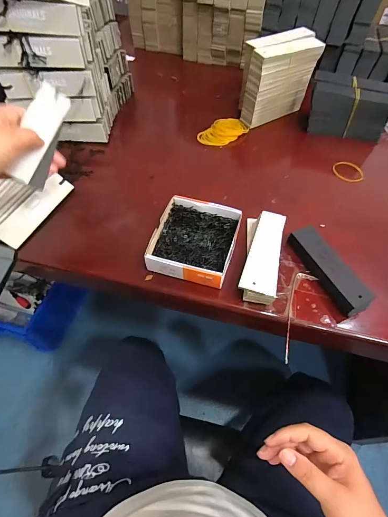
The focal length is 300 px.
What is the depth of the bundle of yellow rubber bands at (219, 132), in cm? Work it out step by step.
Edge pixels: (204, 145), (240, 120)
Real span ≈ 8.0 cm
Span in pixels = sqrt((240 - 204)^2 + (145 - 120)^2) = 44 px
Depth = focal length * real span / span in pixels = 300 * 8.0 / 44 = 54.5 cm
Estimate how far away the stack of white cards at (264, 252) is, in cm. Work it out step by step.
Edge pixels: (269, 211), (255, 303)
Real span ≈ 11.8 cm
Span in pixels = sqrt((269 - 255)^2 + (303 - 211)^2) = 93 px
Depth = focal length * real span / span in pixels = 300 * 11.8 / 93 = 38.1 cm
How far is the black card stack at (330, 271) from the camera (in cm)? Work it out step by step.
Edge pixels: (297, 229), (363, 311)
Real span ≈ 13.2 cm
Span in pixels = sqrt((363 - 297)^2 + (311 - 229)^2) = 105 px
Depth = focal length * real span / span in pixels = 300 * 13.2 / 105 = 37.7 cm
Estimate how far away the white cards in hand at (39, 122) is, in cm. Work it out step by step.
Edge pixels: (53, 85), (22, 183)
Real span ≈ 11.9 cm
Span in pixels = sqrt((53 - 22)^2 + (183 - 85)^2) = 103 px
Depth = focal length * real span / span in pixels = 300 * 11.9 / 103 = 34.7 cm
